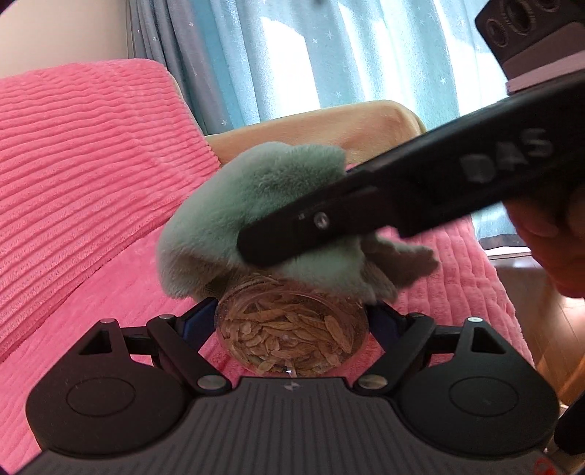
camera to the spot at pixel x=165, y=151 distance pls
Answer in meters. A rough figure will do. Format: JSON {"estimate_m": 0.57}
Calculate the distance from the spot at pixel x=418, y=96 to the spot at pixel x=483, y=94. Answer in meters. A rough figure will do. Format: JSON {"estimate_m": 0.20}
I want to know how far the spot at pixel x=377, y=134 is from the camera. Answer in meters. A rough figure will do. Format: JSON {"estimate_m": 0.61}
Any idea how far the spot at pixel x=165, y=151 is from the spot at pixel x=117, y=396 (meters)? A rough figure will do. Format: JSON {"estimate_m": 0.63}
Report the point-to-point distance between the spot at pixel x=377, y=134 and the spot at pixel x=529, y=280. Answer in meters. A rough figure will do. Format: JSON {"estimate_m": 0.73}
